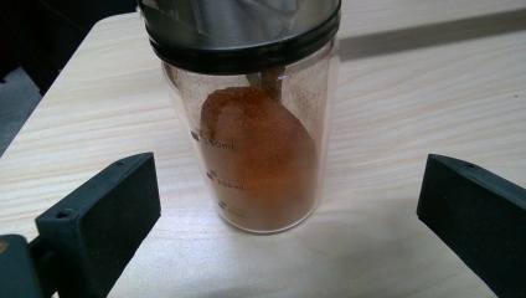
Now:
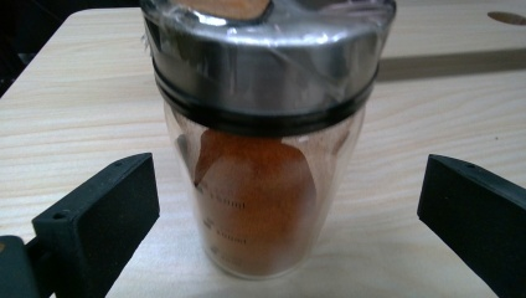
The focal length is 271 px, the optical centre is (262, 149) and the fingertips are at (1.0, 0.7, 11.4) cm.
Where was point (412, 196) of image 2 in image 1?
[420, 156]
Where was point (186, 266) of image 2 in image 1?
[201, 225]
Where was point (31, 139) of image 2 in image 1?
[67, 129]
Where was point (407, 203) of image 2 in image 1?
[414, 162]
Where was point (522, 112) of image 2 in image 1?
out of view
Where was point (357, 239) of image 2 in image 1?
[362, 197]
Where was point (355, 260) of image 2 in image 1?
[359, 215]
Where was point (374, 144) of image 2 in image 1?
[381, 111]
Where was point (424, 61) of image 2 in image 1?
[439, 28]
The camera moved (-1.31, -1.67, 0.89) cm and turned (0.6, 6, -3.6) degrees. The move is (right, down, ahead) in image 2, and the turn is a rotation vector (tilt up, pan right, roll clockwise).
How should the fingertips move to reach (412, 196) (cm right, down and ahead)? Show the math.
In image 1: (420, 156)
Lens distortion: small
Without the rotation = (420, 156) rotated by (-0.6, -6, 3.6) degrees = (383, 167)
Shift in x = 383 − 412 = -29 px
Pixels from centre = 383 − 262 = 121 px
Depth = (focal length × move right − pixels from centre × move ahead) ÷ shift = (271 × (-1.31) − 121 × 0.89) ÷ (-29) = (-355.01 − 107.69) ÷ (-29) = -462.7 ÷ (-29) = 16.0 cm
Right of the camera = (x − centre x) × depth ÷ focal length = (412 − 262) × 16.0 ÷ 271 = 8.9 cm
Down from the camera = (y − centre y) × depth ÷ focal length = (196 − 149) × 16.0 ÷ 271 = 2.8 cm
From the fingertips = (right, down, depth) − fingertips = (8.9, 2.8, 16.0) − (1.0, 0.7, 11.4) = (7.9, 2.1, 4.6) cm
Between the fingers? no
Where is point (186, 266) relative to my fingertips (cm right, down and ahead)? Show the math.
In image 1: (201, 225)
Lens distortion: small
Without the rotation = (201, 225) rotated by (-0.6, -6, 3.6) degrees = (165, 225)
Shift in y = 225 − 266 = -41 px
Pixels from centre = 225 − 149 = 76 px
Depth = (focal length × move down − pixels from centre × move ahead) ÷ shift = (271 × (-1.67) − 76 × 0.89) ÷ (-41) = (-452.57 − 67.64) ÷ (-41) = -520.21 ÷ (-41) = 12.7 cm
Right of the camera = (x − centre x) × depth ÷ focal length = (186 − 262) × 12.7 ÷ 271 = -3.6 cm
Down from the camera = (y − centre y) × depth ÷ focal length = (266 − 149) × 12.7 ÷ 271 = 5.5 cm
From the fingertips = (right, down, depth) − fingertips = (-3.6, 5.5, 12.7) − (1.0, 0.7, 11.4) = (-4.6, 4.8, 1.3) cm
Between the fingers? no
